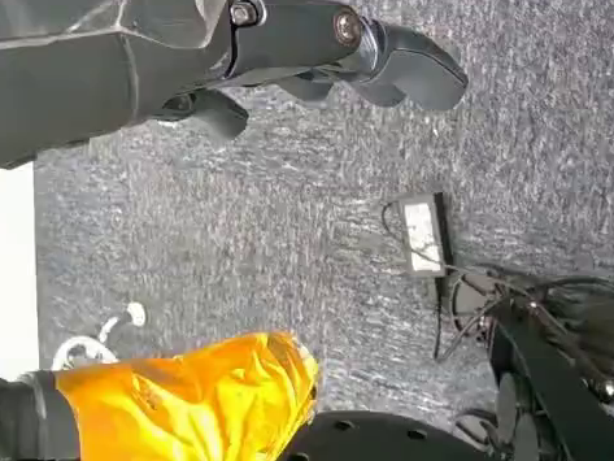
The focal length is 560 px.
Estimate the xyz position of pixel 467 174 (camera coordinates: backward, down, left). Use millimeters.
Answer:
(-680, -68, -197)

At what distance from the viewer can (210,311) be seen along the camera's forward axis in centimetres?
95.7

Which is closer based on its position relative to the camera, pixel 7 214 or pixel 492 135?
pixel 492 135

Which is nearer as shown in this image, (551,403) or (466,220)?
(551,403)

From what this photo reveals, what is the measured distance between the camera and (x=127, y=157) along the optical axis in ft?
3.356

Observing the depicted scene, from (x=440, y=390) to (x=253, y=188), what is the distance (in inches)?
15.89

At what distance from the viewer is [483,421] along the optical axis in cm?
69.7

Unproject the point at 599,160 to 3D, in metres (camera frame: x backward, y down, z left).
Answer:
(-0.596, -0.076, -0.317)

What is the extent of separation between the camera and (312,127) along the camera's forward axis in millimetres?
796

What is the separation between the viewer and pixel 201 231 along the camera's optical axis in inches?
37.09

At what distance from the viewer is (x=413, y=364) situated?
754 millimetres

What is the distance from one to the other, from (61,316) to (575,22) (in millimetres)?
1110

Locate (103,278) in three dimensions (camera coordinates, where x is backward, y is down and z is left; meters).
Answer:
(-1.111, 0.096, 0.405)

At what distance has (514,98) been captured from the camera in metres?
0.638

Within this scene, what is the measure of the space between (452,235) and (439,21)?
0.865ft

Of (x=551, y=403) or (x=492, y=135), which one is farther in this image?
(x=492, y=135)

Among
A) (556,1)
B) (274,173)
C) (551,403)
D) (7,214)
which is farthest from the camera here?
(7,214)

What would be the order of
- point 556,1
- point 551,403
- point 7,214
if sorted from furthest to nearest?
point 7,214 > point 556,1 > point 551,403

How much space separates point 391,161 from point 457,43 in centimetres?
16.6

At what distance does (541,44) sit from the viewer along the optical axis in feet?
2.014

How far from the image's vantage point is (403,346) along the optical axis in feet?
2.491

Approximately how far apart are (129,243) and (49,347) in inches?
15.82

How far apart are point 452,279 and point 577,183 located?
18.5cm
